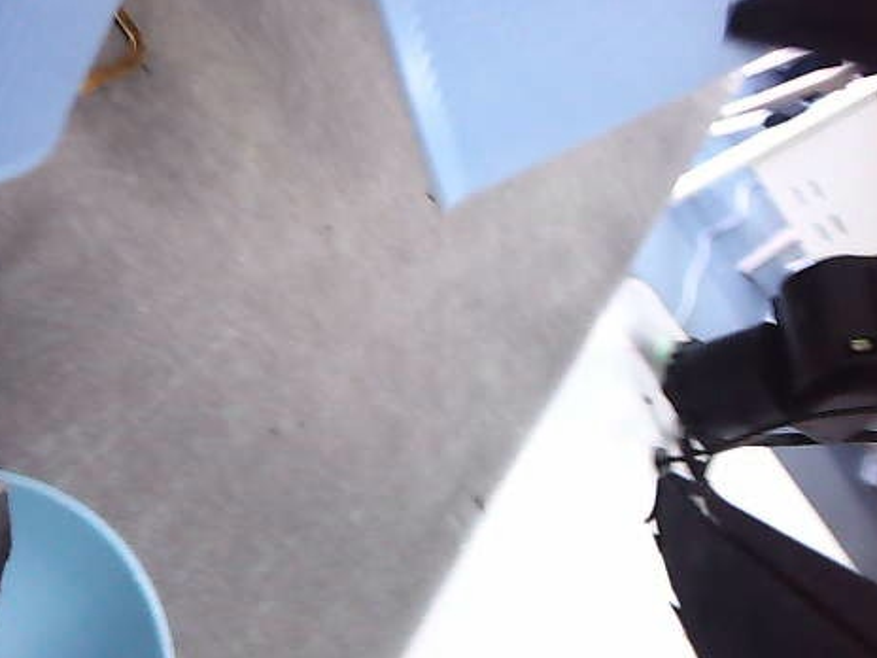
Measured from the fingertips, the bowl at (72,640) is 18.4 centimeters away.
